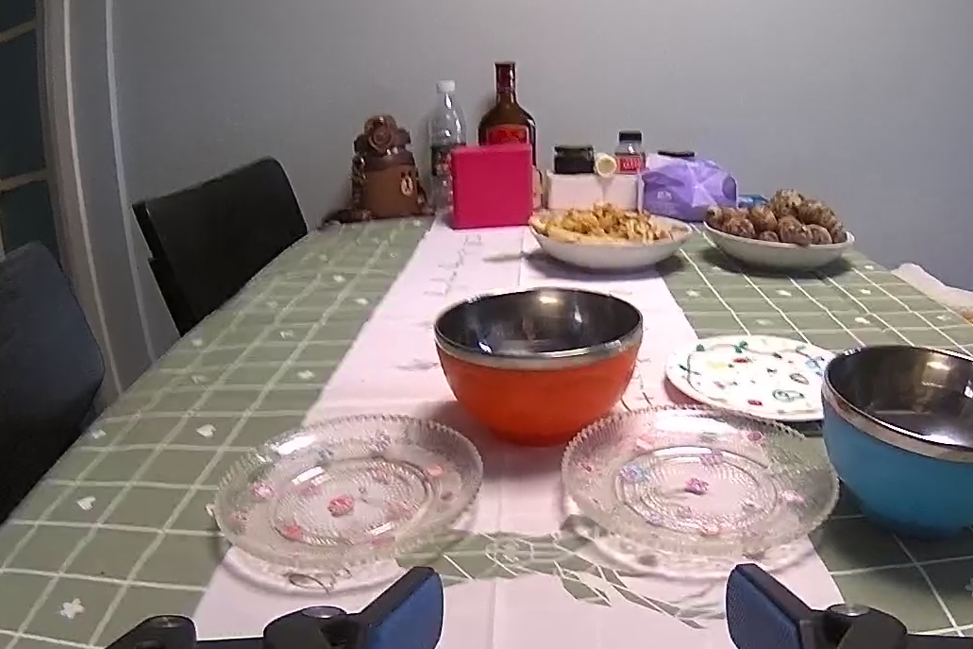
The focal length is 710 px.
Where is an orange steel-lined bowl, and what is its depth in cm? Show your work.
Location: (538, 363)
Endpoints: (446, 380), (638, 353)
Size in pixels = √((638 − 446)² + (380 − 353)²) = 194 px
True size ≈ 10.9 cm
Depth = focal length × true size / size in pixels = 710 × 10.9 / 194 = 39.9 cm
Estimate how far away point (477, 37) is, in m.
1.06
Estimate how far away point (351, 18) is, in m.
1.03
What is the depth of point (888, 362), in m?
0.38
